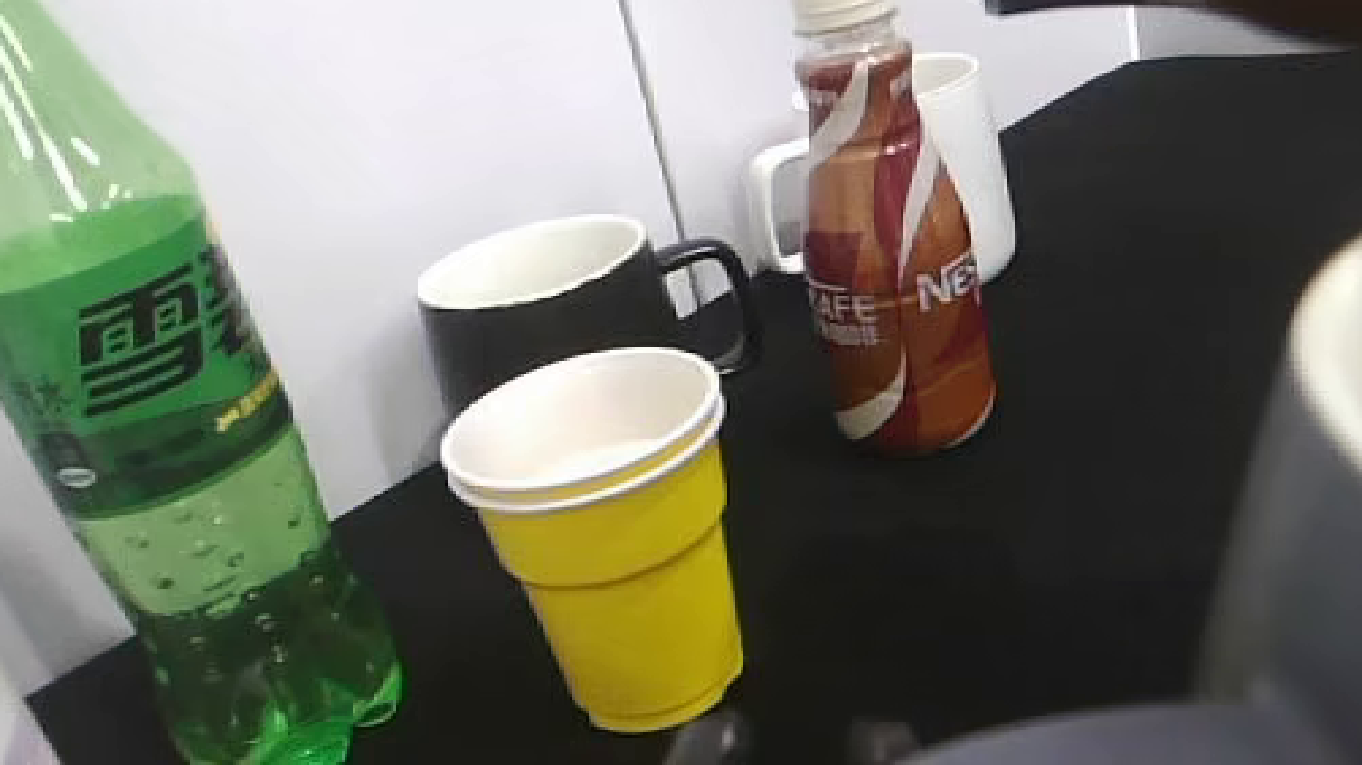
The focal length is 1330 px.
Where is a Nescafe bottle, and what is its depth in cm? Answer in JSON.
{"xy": [888, 221], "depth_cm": 41.5}
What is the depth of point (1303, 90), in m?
0.691
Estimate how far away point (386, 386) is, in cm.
50.5
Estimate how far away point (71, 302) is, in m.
0.291
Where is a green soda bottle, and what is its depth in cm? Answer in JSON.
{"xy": [128, 373], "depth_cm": 30.0}
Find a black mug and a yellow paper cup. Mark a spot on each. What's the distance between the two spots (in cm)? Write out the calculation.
Black mug: pixel (562, 302), depth: about 42.4 cm
Yellow paper cup: pixel (598, 546), depth: about 31.4 cm
Offset in the image plane: about 7.5 cm
Depth offset = 42.4 - 31.4 = 11.0 cm
Distance = sqrt(offset in the image plane^2 + depth offset^2) = sqrt(7.5^2 + 11.0^2) = 13.3 cm
